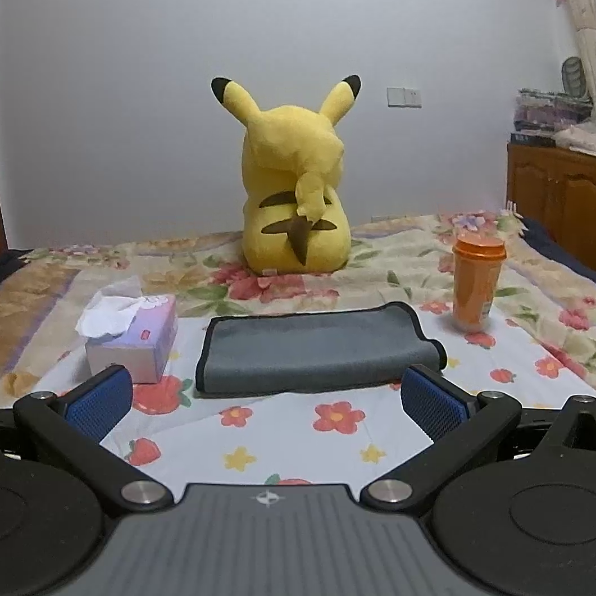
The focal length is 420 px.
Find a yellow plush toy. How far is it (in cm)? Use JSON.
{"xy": [292, 158], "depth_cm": 81.1}
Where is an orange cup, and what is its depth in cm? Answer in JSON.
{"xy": [479, 256], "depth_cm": 53.7}
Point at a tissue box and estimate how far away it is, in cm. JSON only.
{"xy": [142, 348], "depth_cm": 48.0}
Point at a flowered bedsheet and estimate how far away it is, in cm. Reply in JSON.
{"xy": [20, 333], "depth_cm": 62.2}
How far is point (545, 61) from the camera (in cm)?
171.0
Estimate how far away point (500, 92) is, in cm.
177.6
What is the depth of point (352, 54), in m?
1.71
